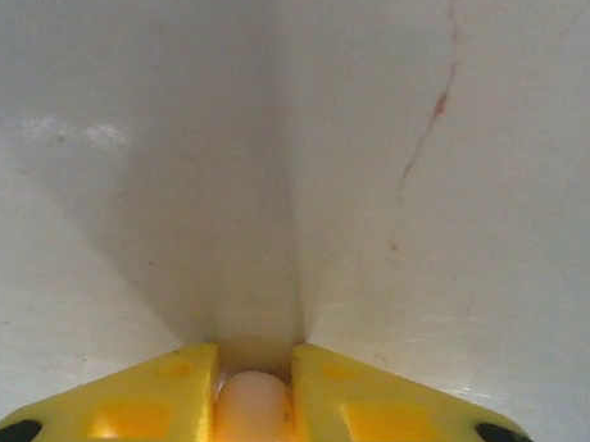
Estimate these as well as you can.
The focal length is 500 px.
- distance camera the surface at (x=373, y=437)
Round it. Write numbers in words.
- eight centimetres
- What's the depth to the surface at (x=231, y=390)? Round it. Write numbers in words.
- nine centimetres
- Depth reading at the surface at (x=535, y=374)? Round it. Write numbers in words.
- nine centimetres
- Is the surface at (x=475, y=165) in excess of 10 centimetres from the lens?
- nope
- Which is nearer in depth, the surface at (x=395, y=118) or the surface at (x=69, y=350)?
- the surface at (x=395, y=118)
